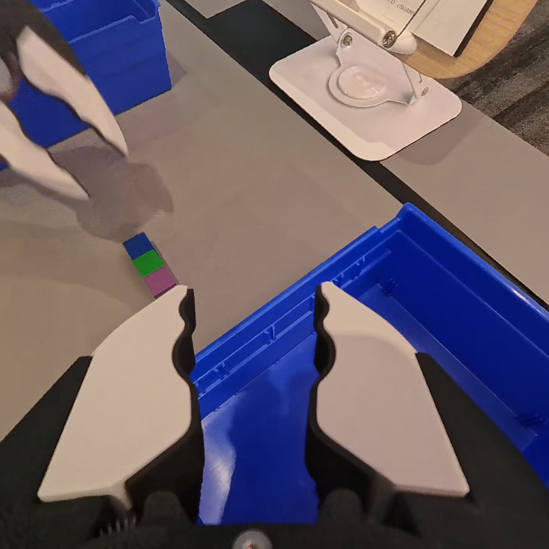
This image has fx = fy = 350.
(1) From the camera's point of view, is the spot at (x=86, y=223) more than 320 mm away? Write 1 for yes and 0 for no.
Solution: 1
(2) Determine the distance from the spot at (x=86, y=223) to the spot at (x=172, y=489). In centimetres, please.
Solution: 40.8
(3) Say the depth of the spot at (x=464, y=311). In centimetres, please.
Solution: 29.0
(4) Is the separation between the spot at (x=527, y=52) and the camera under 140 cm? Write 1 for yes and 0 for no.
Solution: 0
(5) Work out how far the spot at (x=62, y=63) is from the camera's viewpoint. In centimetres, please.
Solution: 25.6
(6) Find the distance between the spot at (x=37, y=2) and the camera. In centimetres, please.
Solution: 51.6
